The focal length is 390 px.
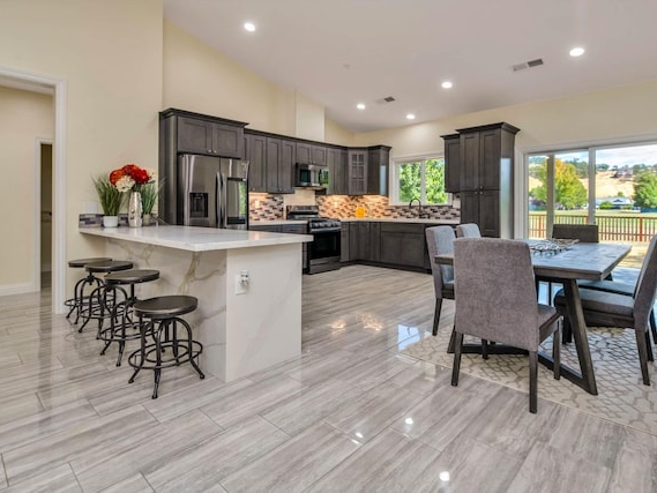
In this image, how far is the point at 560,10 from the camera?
383 cm

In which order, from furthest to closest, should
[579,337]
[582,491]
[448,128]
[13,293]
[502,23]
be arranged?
1. [448,128]
2. [13,293]
3. [502,23]
4. [579,337]
5. [582,491]

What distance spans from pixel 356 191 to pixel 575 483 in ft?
21.3

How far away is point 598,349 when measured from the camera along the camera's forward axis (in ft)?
9.99

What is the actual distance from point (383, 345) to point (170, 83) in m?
4.59

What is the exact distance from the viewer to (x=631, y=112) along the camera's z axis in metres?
5.02

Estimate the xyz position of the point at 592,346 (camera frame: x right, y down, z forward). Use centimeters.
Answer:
(213, 81, 311)

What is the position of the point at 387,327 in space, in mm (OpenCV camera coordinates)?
(548, 754, 3599)

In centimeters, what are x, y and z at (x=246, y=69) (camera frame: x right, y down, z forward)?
(-134, -288, 629)

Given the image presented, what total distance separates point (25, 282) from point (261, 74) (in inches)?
181

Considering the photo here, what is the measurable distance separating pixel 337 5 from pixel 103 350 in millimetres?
4156

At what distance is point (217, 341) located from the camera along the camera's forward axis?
2487 millimetres

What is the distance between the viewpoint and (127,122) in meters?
4.52

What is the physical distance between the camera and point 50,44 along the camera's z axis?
155 inches

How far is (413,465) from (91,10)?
17.2 ft

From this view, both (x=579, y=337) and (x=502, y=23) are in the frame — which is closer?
(x=579, y=337)

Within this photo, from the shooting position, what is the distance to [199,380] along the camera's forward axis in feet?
8.05

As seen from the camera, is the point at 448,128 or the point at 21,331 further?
the point at 448,128

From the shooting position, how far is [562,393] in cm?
229

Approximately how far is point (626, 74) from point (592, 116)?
601 mm

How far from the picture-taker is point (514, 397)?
2.24 m

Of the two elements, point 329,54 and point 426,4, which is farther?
point 329,54

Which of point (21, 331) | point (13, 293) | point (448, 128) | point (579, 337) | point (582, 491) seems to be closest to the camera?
point (582, 491)
